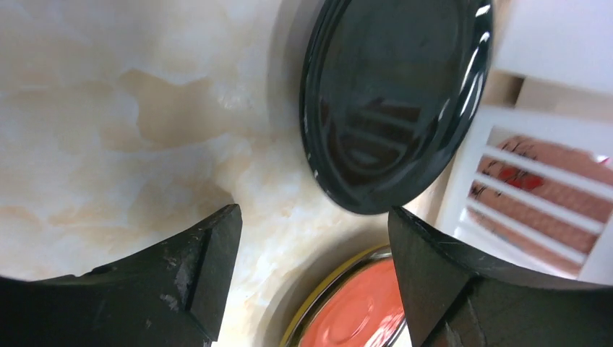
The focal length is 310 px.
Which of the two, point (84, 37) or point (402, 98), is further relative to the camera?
point (402, 98)

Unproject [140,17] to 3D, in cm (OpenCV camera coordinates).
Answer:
(-5.7, -5.2, 10.2)

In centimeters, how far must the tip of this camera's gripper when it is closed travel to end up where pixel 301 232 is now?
4.2

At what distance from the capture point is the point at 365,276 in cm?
20.8

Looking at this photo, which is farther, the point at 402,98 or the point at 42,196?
the point at 402,98

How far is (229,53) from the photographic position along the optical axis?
0.12 m

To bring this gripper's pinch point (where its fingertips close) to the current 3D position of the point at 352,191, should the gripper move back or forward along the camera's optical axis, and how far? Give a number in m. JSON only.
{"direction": "forward", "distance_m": 0.028}

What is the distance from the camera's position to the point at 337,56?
0.14m

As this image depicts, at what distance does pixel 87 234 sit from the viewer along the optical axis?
0.12 meters

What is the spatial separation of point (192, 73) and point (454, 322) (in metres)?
0.12

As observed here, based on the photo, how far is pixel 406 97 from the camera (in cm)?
18.3

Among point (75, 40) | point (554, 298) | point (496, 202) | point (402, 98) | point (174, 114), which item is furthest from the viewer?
point (496, 202)

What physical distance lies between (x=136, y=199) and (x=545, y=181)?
8.75 inches

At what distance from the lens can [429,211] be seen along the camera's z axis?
27.1 centimetres

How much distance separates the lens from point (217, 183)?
14.2 cm

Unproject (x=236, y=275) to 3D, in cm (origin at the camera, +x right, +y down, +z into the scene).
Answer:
(-4.1, 5.6, 17.0)

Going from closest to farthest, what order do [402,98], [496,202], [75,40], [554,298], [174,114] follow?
1. [554,298]
2. [75,40]
3. [174,114]
4. [402,98]
5. [496,202]

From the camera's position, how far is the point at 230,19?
0.12 metres

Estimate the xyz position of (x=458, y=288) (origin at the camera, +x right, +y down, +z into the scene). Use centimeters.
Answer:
(3.6, 2.8, 7.6)

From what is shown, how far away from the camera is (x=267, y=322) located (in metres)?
0.20

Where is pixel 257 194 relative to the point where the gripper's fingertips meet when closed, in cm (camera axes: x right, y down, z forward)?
(-2.7, -0.9, 0.9)

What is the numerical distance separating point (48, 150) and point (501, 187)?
0.24 metres

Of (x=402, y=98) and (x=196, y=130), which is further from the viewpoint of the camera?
(x=402, y=98)

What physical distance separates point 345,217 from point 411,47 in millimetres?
109

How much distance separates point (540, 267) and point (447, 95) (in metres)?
0.12

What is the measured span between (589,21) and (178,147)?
0.22 meters

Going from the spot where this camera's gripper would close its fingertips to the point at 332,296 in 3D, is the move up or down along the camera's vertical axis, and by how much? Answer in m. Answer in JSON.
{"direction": "down", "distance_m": 0.056}
